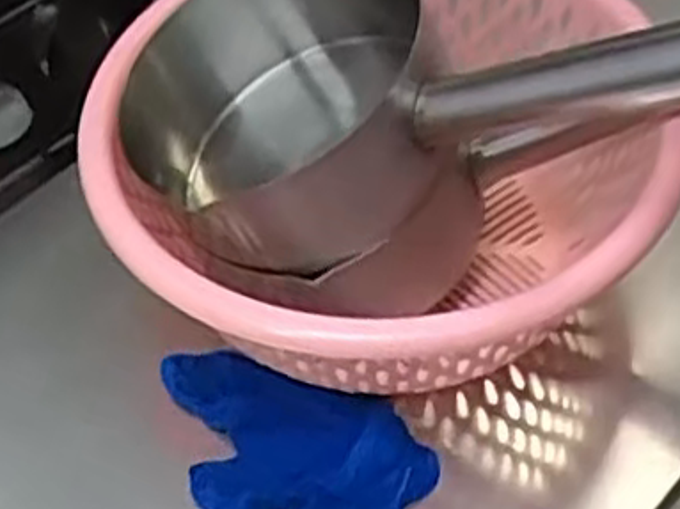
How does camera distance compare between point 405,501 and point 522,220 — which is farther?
point 522,220

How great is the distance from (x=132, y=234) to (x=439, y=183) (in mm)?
179

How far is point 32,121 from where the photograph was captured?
1.740 m

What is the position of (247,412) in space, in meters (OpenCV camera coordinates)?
(-0.058, 0.099, 0.695)

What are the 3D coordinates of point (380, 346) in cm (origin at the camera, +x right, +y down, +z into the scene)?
(2.1, 4.8, 57.8)

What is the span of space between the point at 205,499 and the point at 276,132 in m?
0.249

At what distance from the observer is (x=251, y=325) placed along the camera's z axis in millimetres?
592

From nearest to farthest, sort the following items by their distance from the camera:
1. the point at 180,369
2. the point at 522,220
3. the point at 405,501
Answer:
the point at 405,501, the point at 180,369, the point at 522,220

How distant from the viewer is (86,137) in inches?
26.67

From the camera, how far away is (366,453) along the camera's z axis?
65.9 cm

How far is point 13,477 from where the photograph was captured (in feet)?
2.291

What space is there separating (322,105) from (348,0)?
7.5 centimetres

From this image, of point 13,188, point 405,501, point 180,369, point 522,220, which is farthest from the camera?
point 13,188

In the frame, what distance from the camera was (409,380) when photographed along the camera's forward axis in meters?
0.667

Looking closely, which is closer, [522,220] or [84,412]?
[84,412]

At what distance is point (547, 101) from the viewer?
0.550 meters

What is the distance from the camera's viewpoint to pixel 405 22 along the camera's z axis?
0.712 metres

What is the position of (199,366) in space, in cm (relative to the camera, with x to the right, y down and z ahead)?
(-9.2, 7.3, 72.3)

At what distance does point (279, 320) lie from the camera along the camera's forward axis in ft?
1.921

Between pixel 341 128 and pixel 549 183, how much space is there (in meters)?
0.163

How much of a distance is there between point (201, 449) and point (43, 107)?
1168 millimetres

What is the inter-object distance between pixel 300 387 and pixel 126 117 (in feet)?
0.644

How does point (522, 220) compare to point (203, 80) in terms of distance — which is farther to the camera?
point (522, 220)
